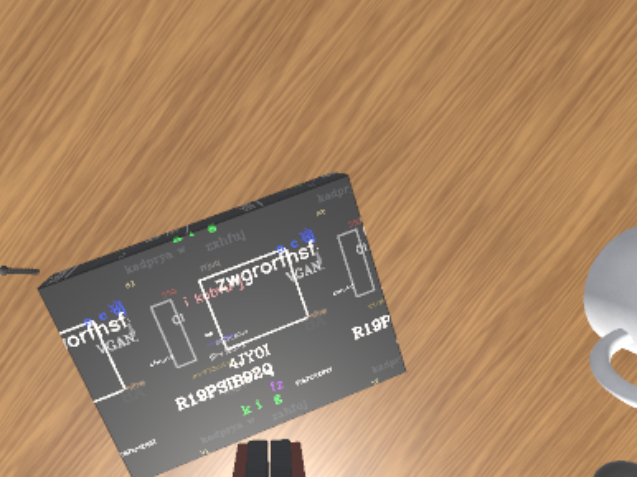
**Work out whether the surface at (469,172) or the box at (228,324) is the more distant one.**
The more distant is the surface at (469,172).

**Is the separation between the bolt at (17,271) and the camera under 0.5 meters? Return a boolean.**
True

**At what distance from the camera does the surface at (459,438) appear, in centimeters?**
The surface at (459,438) sits about 31.2 centimeters away.

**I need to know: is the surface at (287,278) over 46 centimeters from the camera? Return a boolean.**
False

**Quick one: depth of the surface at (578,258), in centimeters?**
31.1 centimeters or so.

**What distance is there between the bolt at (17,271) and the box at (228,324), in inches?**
Just about 4.1 inches.

